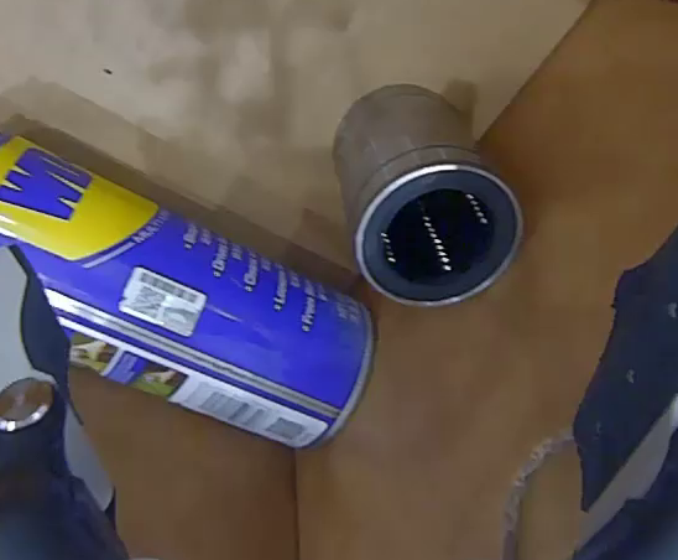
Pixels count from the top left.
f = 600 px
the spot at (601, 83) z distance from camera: 0.19 m
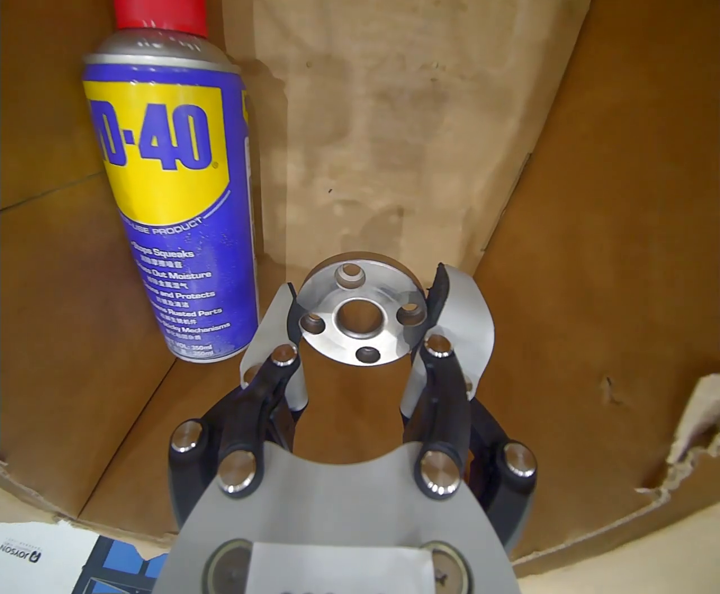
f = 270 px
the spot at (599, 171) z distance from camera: 0.11 m
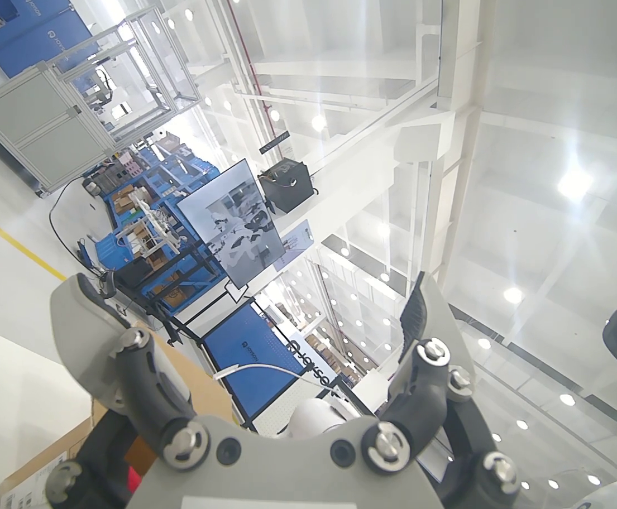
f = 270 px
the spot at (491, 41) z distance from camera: 2.56 m
